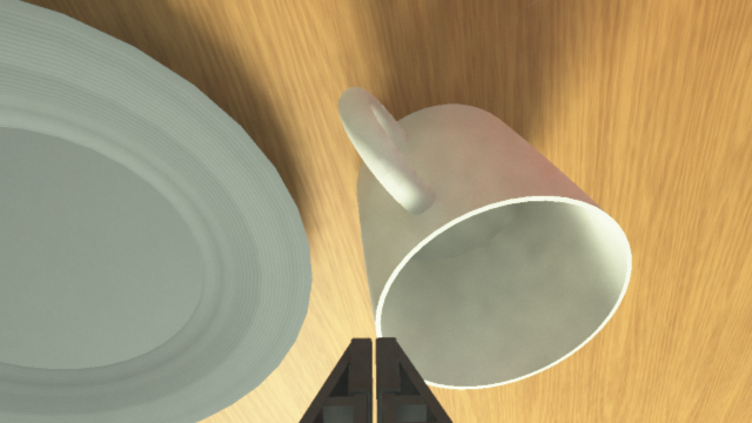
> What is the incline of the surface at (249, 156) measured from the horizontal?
Approximately 12 deg.
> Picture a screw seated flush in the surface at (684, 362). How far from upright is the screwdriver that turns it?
Approximately 0 deg.
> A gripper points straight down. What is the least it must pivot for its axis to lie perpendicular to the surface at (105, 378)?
Approximately 19 deg.
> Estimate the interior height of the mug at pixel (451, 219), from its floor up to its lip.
Approximately 2.8 inches.
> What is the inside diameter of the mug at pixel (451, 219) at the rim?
Approximately 3.3 inches.
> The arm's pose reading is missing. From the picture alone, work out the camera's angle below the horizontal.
Approximately 55 deg.
